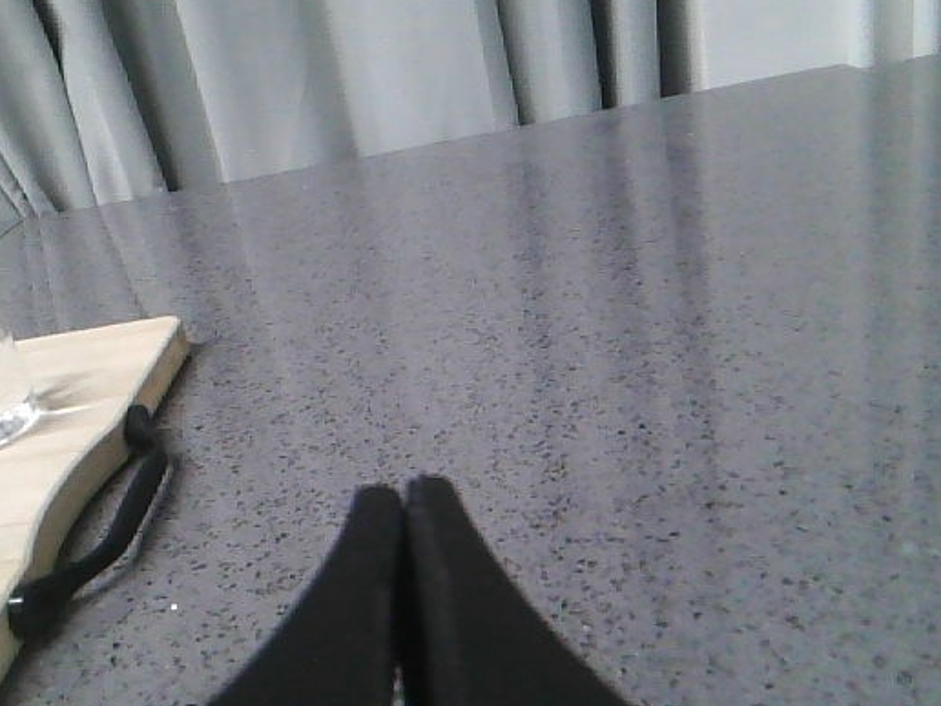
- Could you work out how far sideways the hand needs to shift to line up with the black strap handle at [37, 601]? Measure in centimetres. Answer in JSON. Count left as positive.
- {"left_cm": 10.2}
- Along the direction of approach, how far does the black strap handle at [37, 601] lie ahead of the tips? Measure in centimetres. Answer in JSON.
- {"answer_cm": 10.6}
